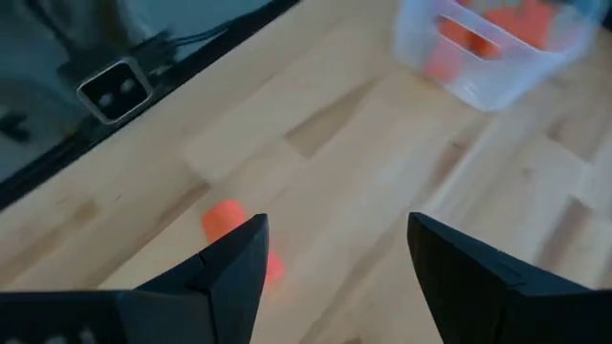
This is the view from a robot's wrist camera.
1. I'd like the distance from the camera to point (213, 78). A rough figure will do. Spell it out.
twenty-nine centimetres
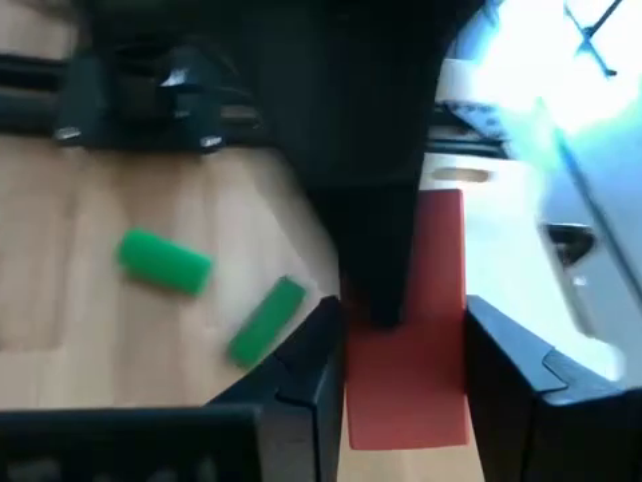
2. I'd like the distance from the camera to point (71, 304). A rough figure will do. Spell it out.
thirty-one centimetres
